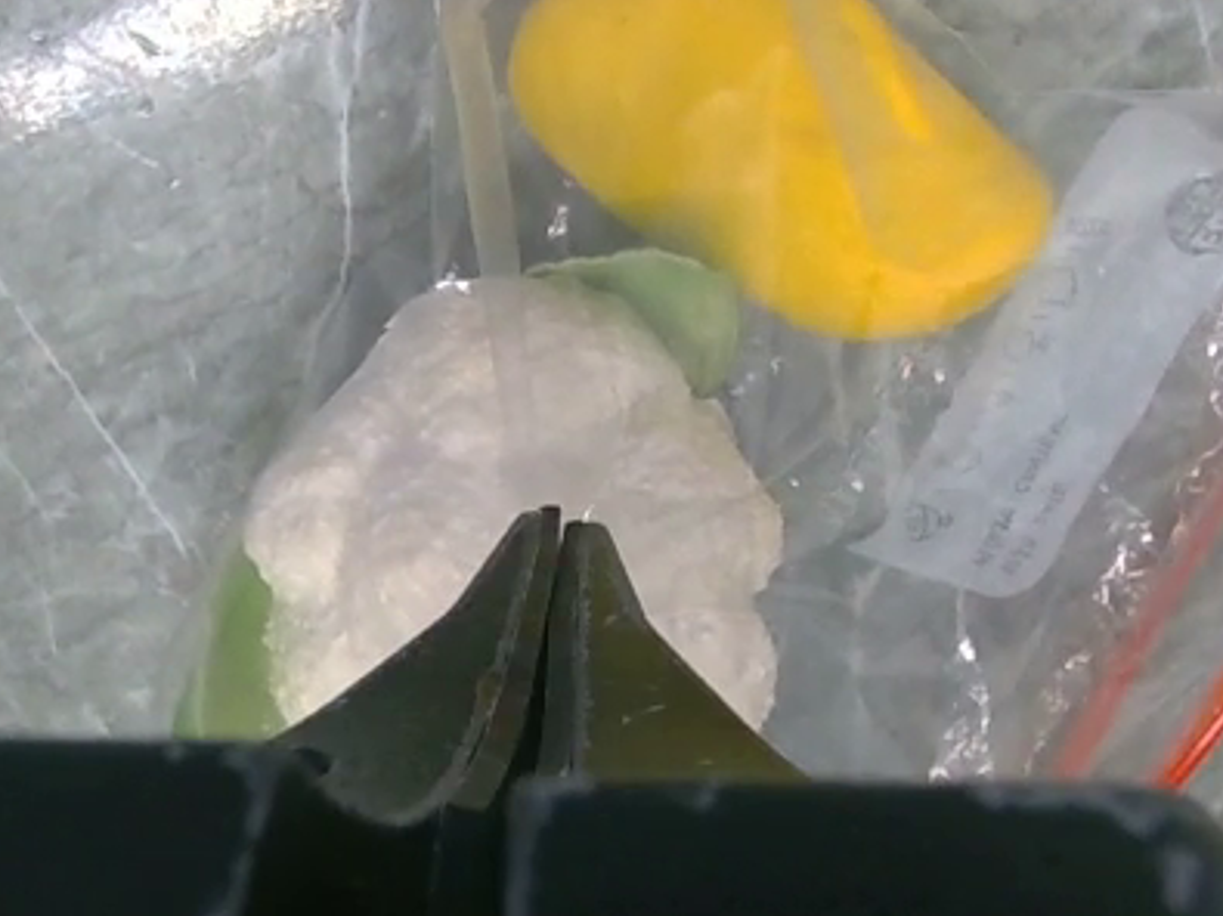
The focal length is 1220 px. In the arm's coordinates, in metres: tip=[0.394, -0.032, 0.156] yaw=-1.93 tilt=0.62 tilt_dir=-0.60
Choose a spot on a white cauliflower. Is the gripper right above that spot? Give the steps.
White cauliflower: at (512, 394)
Spot straight below the gripper: (514, 373)
Error right in the picture: about -0.001 m
Error up in the picture: about -0.004 m
Picture right, in the arm's axes = (cos(yaw), sin(yaw)) = (cos(-1.93), sin(-1.93)) = (-0.352, -0.936)
Picture up, in the arm's axes = (-sin(yaw), cos(yaw)) = (0.936, -0.352)
Move = error right * picture right + error up * picture up = -0.001 * (-0.352, -0.936) + (-0.004) * (0.936, -0.352) = (-0.003, 0.002) m
Target = tip + move = (0.394, -0.032) + (-0.003, 0.002) = (0.391, -0.030) m
Length of the move = sqrt((-0.003)^2 + 0.002^2) = 0.004 m
Lined up (within 0.02 m)? 0.004 < 0.02, so yes
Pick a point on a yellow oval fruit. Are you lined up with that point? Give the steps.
Yellow oval fruit: at (713, 82)
Spot straight below the gripper: (514, 373)
Error right in the picture: about 0.040 m
Error up in the picture: about 0.053 m
Picture right, in the arm's axes = (cos(yaw), sin(yaw)) = (cos(-1.93), sin(-1.93)) = (-0.352, -0.936)
Picture up, in the arm's axes = (-sin(yaw), cos(yaw)) = (0.936, -0.352)
Move = error right * picture right + error up * picture up = 0.040 * (-0.352, -0.936) + 0.053 * (0.936, -0.352) = (0.036, -0.056) m
Target = tip + move = (0.394, -0.032) + (0.036, -0.056) = (0.430, -0.088) m
Length of the move = sqrt(0.036^2 + (-0.056)^2) = 0.067 m
Lined up (within 0.02 m)? 0.067 >= 0.02, so no
